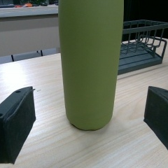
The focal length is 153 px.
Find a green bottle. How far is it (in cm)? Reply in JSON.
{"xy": [90, 63], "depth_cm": 16.4}
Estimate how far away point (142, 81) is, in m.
0.34
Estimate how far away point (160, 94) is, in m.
0.09
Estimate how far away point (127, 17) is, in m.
1.17
